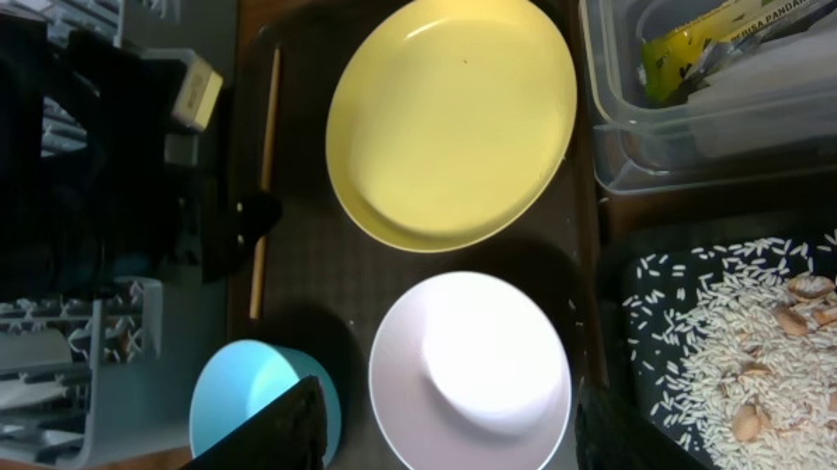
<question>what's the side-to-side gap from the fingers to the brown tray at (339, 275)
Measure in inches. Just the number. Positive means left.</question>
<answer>3.3</answer>
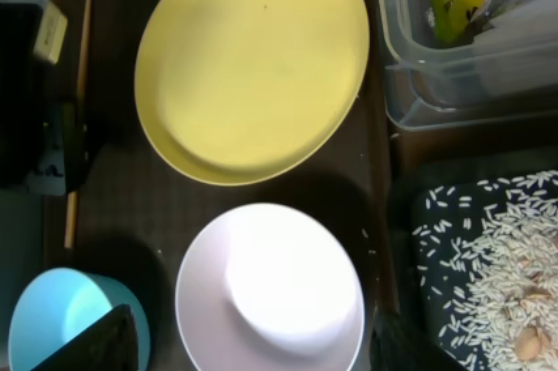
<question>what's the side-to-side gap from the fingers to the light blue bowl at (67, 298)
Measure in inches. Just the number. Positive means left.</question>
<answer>6.0</answer>
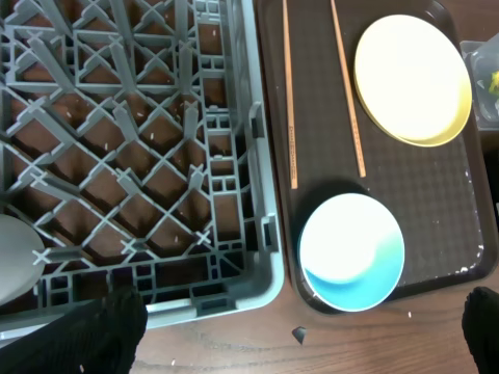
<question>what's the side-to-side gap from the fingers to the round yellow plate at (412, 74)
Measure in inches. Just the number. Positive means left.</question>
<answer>-6.1</answer>
